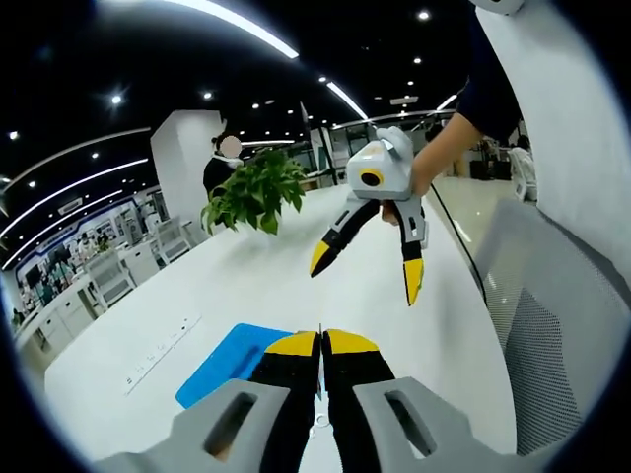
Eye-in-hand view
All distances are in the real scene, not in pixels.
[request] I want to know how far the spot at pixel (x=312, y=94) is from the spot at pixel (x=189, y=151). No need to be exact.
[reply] 2.91m.
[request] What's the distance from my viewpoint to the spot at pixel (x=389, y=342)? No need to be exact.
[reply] 0.25m.
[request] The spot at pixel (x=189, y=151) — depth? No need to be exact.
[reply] 2.56m.
